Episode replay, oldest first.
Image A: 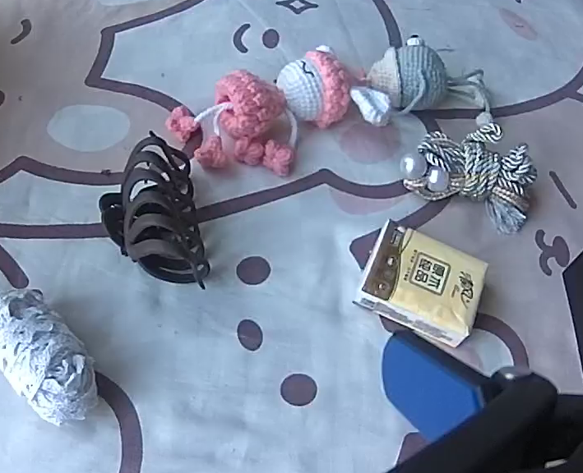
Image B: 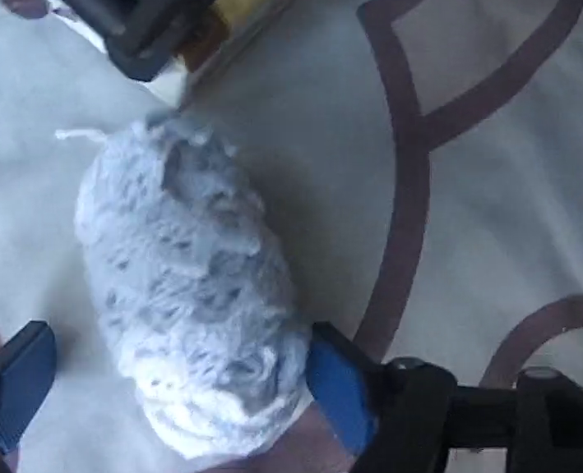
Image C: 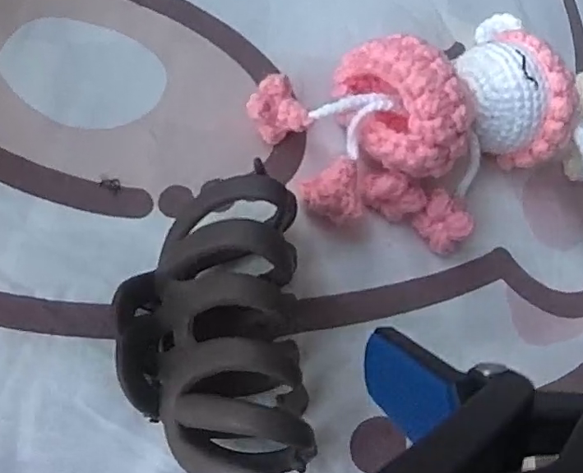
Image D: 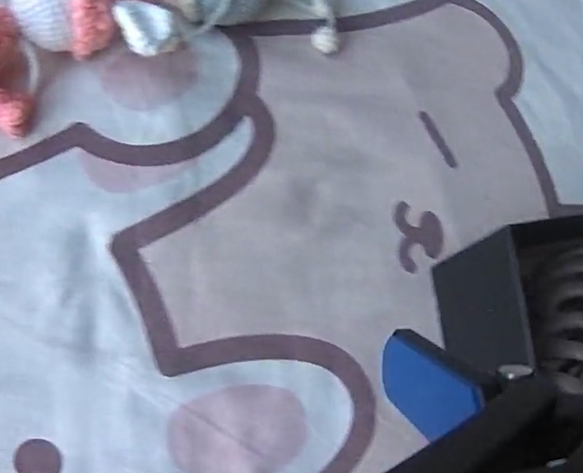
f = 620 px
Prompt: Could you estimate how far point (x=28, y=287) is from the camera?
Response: 245 mm

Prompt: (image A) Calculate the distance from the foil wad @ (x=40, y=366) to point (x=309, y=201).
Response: 202 mm

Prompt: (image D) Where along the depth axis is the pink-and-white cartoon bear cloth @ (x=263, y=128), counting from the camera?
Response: 298 mm

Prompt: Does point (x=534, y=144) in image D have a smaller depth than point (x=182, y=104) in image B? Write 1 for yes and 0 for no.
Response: 0

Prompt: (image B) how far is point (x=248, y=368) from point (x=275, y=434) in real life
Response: 20 mm

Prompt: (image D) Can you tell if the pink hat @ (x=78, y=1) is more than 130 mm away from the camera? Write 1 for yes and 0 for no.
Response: 1

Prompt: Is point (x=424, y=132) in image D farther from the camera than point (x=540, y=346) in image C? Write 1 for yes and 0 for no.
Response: 1

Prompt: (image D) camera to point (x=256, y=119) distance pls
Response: 298 mm

